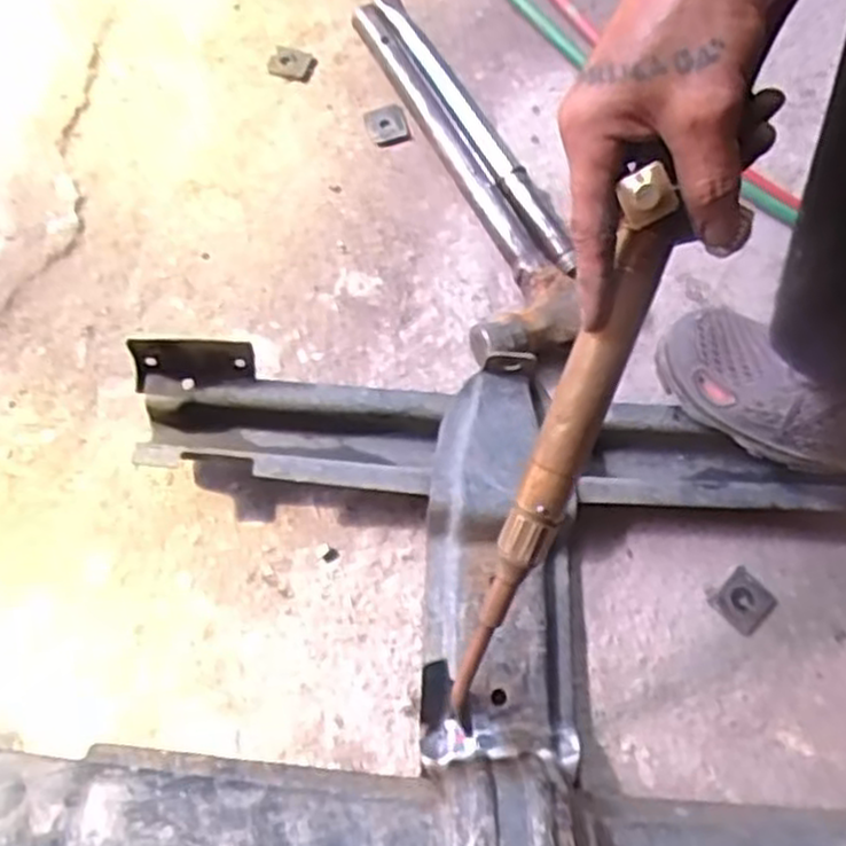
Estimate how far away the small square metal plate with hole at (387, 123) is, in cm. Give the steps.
Endpoints: (367, 131), (406, 118)
True size: about 3.5 cm
Apparent size = sqrt((406 - 367)^2 + (131 - 118)^2) = 41 px
Focal length: about 850 px
Distance = focal length * true size / apparent size = 850 * 3.5 / 41 = 72.6 cm
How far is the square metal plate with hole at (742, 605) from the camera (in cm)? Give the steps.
Endpoints: (707, 589), (752, 634)
True size: about 4.1 cm
Apparent size = sqrt((752 - 707)^2 + (634 - 589)^2) = 64 px
Distance = focal length * true size / apparent size = 850 * 4.1 / 64 = 54.5 cm
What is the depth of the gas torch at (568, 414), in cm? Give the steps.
Endpoints: (652, 160), (458, 732)
True size: about 29.5 cm
Apparent size = sqrt((652 - 458)^2 + (732 - 160)^2) = 604 px
Distance = focal length * true size / apparent size = 850 * 29.5 / 604 = 41.5 cm
